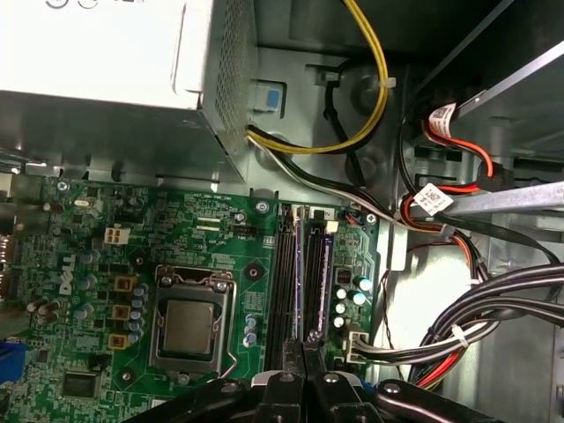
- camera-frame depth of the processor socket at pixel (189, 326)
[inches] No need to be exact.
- ~9 inches
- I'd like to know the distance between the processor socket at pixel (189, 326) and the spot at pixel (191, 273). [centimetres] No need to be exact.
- ~3 centimetres
